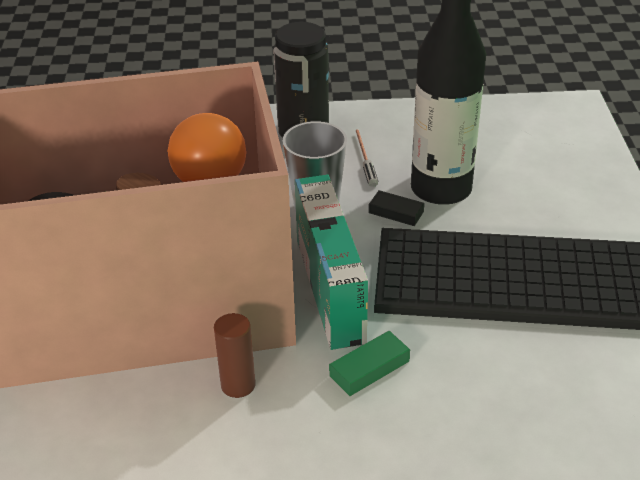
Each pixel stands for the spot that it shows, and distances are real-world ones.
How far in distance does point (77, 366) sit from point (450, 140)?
0.482 m

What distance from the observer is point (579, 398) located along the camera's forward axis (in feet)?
3.166

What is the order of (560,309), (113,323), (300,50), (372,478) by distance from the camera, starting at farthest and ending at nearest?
(300,50) → (560,309) → (113,323) → (372,478)

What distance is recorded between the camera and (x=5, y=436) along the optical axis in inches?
37.06

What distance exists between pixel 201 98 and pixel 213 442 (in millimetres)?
356

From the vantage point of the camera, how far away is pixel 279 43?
1211 mm

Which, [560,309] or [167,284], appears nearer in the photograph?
[167,284]

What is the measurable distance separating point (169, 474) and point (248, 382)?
0.117 m

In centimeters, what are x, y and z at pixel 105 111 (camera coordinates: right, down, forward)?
(-22.2, -13.3, 102.7)

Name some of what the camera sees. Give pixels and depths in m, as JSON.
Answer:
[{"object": "cylinder", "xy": [235, 355], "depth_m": 0.932}, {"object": "block", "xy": [396, 208], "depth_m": 1.168}]

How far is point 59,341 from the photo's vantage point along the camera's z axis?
3.153ft

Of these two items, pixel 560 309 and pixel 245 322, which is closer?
pixel 245 322

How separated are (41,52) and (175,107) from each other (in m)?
2.112

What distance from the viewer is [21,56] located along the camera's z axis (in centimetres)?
297.4

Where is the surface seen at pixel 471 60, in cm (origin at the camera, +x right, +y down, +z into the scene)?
(16.5, -19.5, 107.7)

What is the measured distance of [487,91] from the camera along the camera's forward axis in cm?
278.4

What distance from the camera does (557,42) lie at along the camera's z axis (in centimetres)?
298.5

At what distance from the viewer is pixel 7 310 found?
3.031ft
